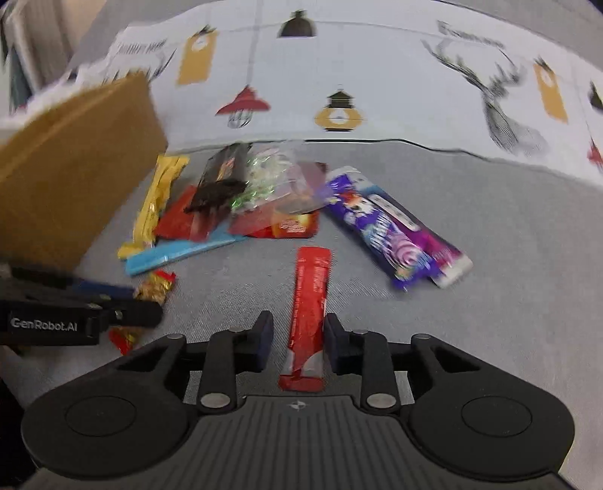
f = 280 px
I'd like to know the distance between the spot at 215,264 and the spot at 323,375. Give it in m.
0.123
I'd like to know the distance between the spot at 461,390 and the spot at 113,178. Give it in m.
0.353
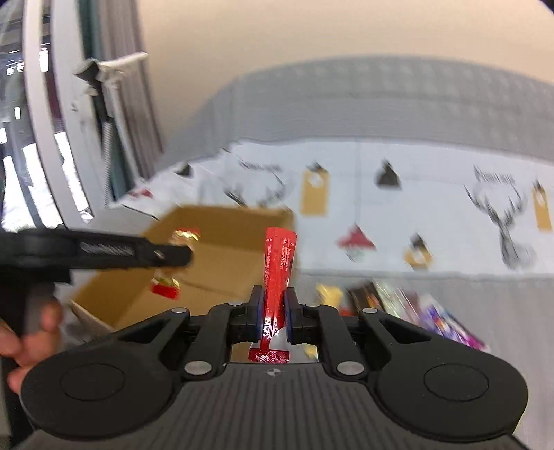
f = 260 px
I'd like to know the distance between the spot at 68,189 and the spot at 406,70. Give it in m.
1.318
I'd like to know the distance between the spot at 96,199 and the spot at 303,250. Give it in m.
1.082
